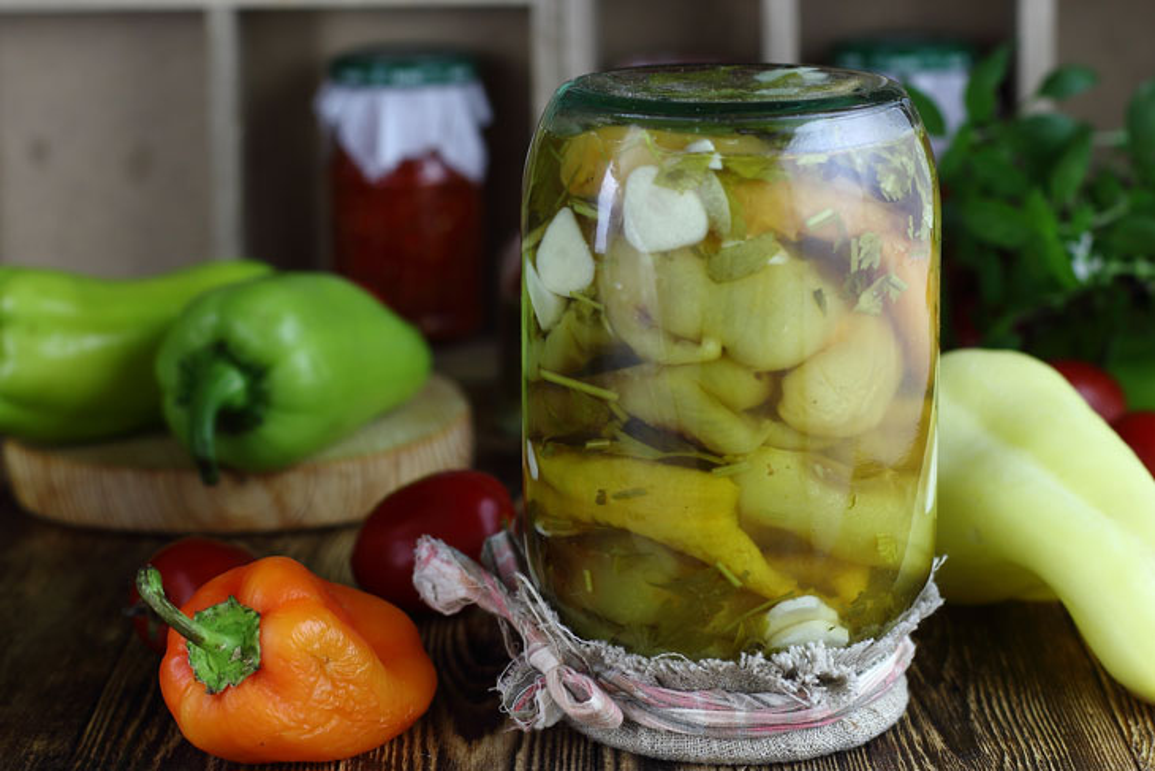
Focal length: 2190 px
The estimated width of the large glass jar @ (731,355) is 10cm.
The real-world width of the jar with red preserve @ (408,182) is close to 6cm.
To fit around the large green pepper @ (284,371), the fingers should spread 6cm.
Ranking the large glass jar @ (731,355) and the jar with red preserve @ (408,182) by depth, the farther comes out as the jar with red preserve.
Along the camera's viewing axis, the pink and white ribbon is 56cm out.
